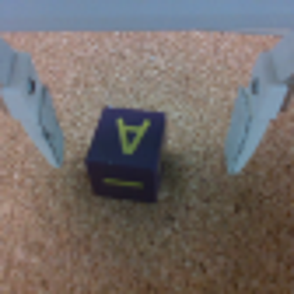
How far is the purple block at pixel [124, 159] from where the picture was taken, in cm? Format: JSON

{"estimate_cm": 16.9}

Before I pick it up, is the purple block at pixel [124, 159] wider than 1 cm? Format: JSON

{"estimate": true}

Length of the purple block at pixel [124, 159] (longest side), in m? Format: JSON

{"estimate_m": 0.046}

